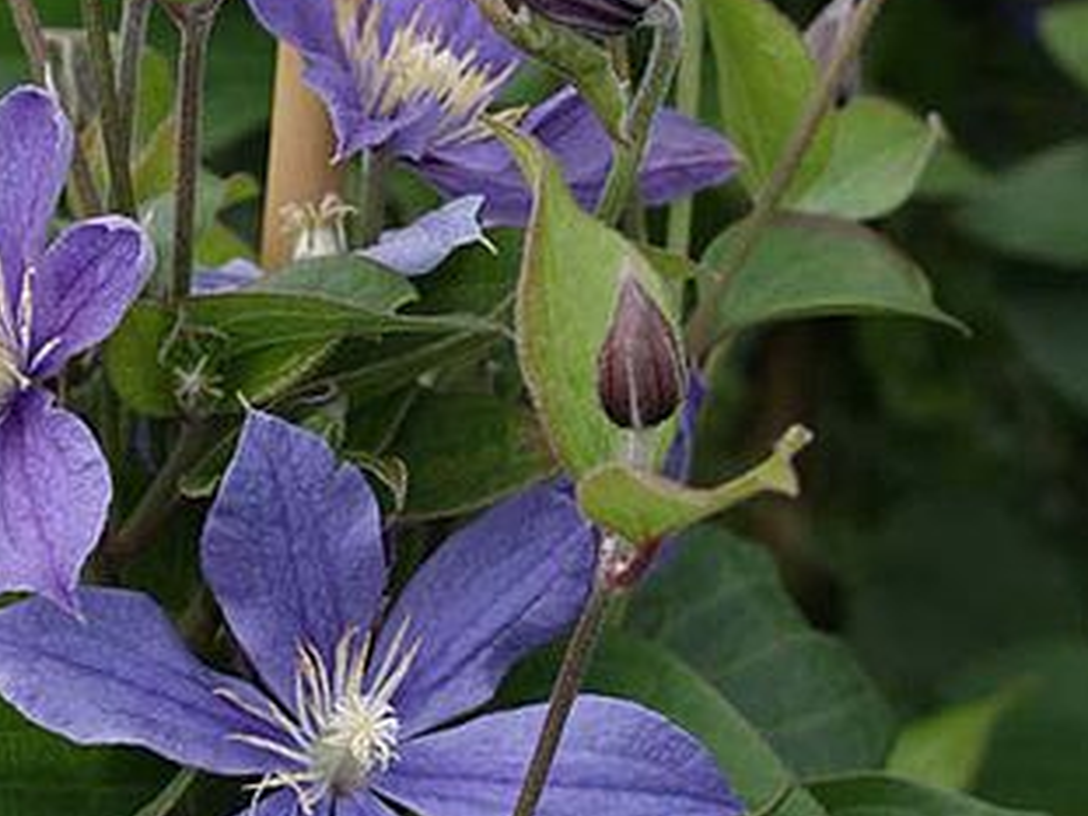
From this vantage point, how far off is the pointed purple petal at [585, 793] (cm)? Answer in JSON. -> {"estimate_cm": 55.2}
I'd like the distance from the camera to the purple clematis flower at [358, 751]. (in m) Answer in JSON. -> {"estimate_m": 0.559}
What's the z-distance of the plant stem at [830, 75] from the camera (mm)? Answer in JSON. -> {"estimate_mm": 607}
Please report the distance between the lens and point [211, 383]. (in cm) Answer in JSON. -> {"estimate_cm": 57.0}
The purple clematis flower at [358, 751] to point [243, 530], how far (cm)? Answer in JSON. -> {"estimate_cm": 3.1}
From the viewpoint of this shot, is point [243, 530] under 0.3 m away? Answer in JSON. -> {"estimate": false}
